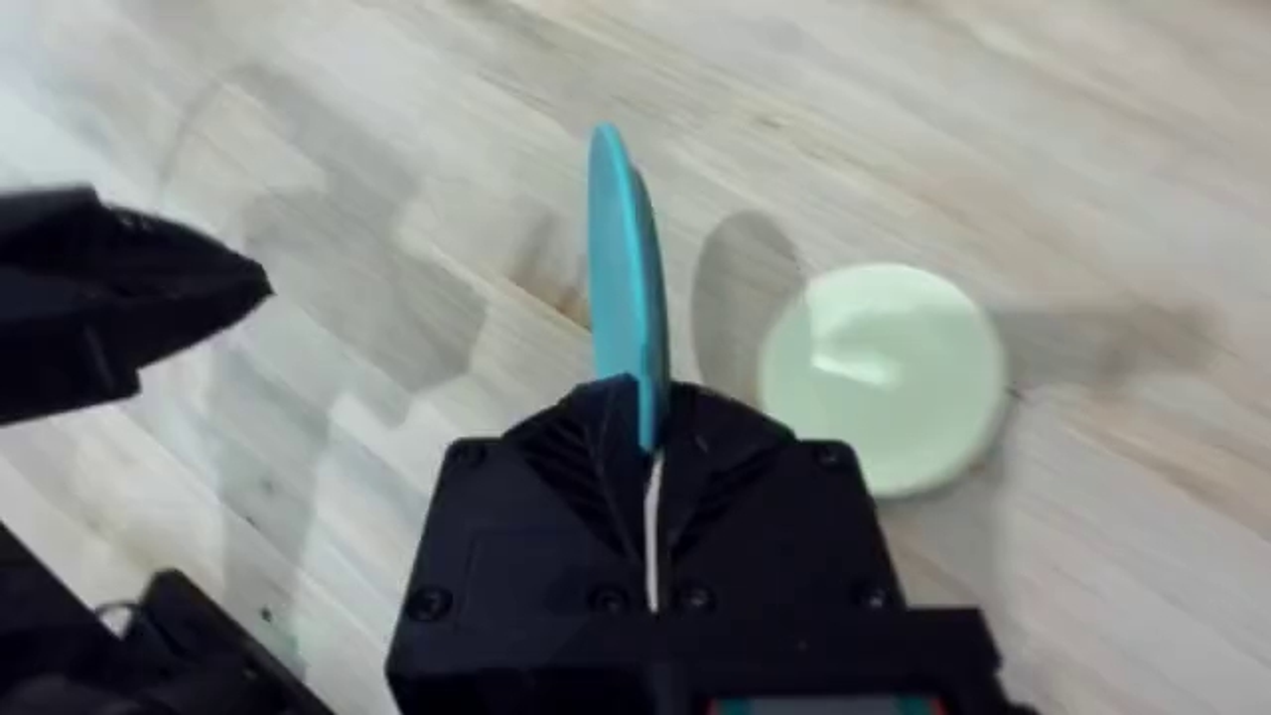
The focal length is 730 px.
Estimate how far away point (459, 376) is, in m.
0.431
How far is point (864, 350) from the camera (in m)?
0.362
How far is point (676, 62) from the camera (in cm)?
39.6
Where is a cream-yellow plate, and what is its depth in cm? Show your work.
Position in the image: (884, 356)
Edge pixels: (797, 299), (987, 446)
Apparent size = √((987 - 797)² + (446 - 299)²) = 240 px
Physical size ≈ 11.4 cm
Depth = focal length · physical size / apparent size = 730 · 11.4 / 240 = 34.7 cm
